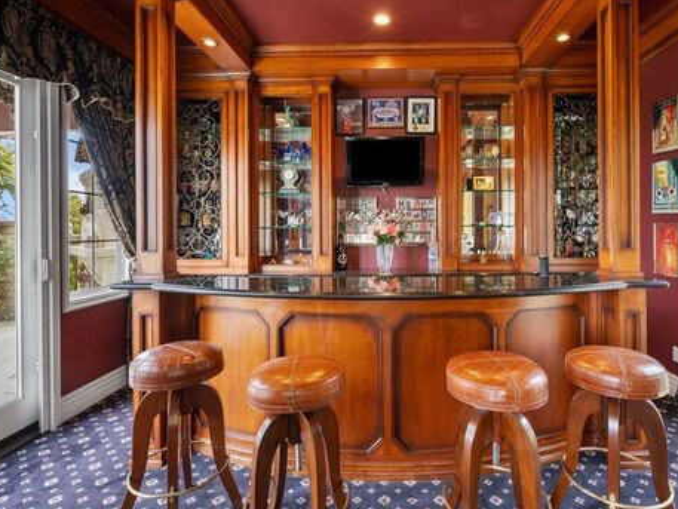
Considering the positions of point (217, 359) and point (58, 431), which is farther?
point (58, 431)

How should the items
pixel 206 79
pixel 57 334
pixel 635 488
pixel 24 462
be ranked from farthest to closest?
1. pixel 206 79
2. pixel 57 334
3. pixel 24 462
4. pixel 635 488

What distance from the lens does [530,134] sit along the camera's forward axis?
11.4ft

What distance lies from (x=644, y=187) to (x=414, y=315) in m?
2.49

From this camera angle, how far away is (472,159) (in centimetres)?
377

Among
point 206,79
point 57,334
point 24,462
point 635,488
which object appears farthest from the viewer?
point 206,79

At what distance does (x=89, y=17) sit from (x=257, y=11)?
116cm

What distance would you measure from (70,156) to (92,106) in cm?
43

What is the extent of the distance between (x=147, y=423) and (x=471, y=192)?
3.13m

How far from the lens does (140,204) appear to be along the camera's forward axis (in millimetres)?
2470

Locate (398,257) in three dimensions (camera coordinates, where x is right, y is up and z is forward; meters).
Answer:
(0.64, -0.02, 4.17)

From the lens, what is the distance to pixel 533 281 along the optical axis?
2.25 m

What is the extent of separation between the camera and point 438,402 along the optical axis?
84.5 inches

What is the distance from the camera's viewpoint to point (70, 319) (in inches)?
127

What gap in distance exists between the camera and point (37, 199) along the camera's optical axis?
9.79 feet

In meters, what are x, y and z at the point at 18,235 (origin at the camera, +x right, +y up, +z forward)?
(-2.10, 0.14, 2.96)

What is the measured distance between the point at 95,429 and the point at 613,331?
334cm

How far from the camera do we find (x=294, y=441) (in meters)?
1.69

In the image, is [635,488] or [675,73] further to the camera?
[675,73]

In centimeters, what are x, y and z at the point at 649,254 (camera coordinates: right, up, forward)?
(256, 0, 308)

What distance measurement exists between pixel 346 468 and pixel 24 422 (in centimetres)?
218

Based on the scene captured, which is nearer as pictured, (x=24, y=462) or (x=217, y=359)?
(x=217, y=359)

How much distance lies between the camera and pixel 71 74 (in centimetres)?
292
